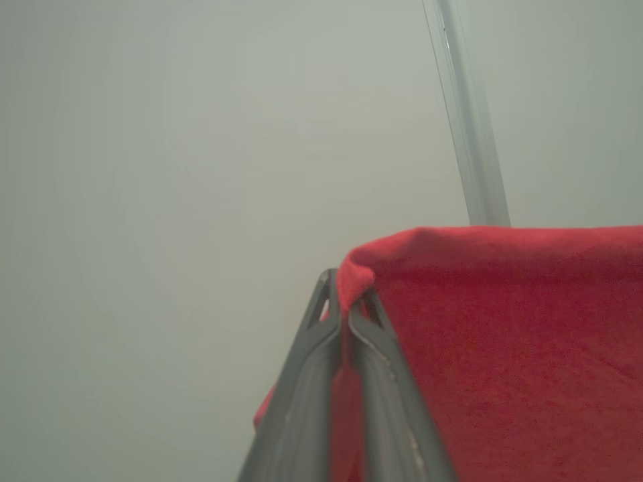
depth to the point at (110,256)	40 cm.
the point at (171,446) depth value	41 cm.
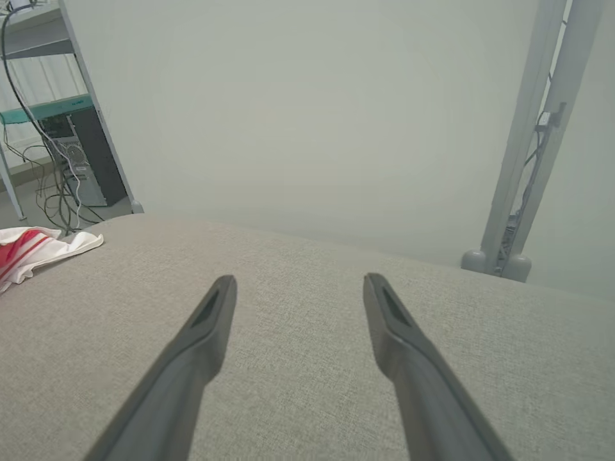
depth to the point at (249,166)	75 cm.
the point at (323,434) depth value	19 cm.
